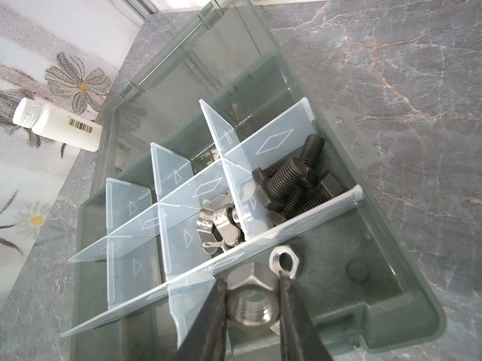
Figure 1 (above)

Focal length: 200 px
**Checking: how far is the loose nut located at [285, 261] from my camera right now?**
167 mm.

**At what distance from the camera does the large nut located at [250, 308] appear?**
93 mm.

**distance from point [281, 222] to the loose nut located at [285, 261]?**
33 mm.

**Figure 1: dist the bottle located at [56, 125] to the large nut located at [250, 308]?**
401 mm.

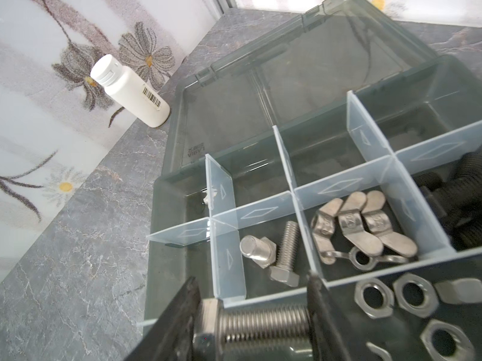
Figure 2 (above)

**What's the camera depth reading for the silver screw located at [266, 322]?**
88 mm.

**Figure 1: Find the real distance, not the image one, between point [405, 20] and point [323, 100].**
90 mm.

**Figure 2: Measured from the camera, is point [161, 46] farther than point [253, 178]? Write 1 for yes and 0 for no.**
1

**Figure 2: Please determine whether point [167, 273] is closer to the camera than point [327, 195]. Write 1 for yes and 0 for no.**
0

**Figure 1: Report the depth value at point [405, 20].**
164 mm.

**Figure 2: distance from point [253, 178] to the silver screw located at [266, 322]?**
160 mm.

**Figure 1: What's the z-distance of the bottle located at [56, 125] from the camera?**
334 mm.

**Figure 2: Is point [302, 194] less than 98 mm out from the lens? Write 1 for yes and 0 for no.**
0

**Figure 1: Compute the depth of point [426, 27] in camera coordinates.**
154 mm.

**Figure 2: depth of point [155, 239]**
207 mm.

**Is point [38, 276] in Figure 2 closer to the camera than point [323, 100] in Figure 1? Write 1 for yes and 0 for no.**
0

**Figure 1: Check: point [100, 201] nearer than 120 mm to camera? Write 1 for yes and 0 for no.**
0

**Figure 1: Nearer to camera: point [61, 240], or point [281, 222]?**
Point [281, 222].

